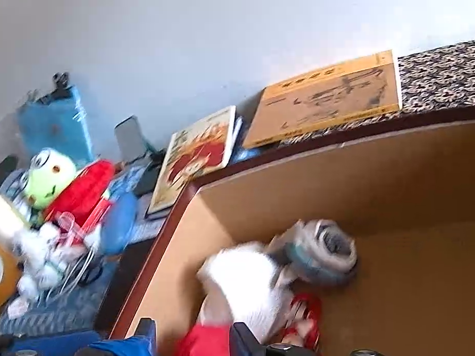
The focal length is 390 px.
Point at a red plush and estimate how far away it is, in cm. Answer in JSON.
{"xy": [83, 193], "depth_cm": 73.4}
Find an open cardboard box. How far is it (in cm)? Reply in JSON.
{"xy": [376, 182], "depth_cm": 30.3}
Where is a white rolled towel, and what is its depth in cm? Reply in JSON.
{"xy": [243, 281], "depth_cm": 31.2}
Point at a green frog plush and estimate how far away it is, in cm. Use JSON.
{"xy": [50, 180], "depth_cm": 77.6}
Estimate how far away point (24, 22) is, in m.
0.735
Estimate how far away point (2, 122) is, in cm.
104.0
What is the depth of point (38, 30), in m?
0.743
